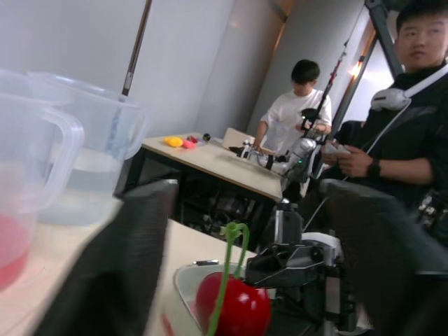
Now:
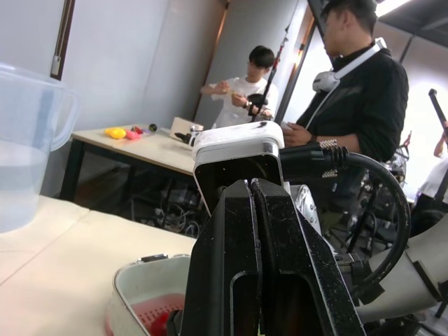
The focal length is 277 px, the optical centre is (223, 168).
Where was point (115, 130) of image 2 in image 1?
[173, 139]
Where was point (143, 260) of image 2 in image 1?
[197, 263]
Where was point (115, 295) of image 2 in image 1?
[174, 290]
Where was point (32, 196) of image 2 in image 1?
[110, 198]
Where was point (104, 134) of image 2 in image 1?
[164, 142]
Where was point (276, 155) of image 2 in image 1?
moved
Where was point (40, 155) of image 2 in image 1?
[117, 162]
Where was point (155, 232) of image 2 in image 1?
[205, 238]
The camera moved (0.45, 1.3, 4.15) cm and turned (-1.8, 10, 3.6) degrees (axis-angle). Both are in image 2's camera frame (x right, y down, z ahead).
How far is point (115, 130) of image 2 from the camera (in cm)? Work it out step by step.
In image 1: (173, 139)
Lens distortion: small
Without the rotation = (173, 139) rotated by (1.8, -10, -3.6) degrees = (118, 133)
Shift in x = 118 − 115 = 3 px, too small to triangulate
Depth ≈ 136.6 cm
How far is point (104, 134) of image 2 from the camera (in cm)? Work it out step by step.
In image 1: (164, 142)
Lens distortion: small
Without the rotation = (164, 142) rotated by (1.8, -10, -3.6) degrees = (109, 137)
Shift in x = 109 − 104 = 5 px, too small to triangulate
Depth ≈ 135.6 cm
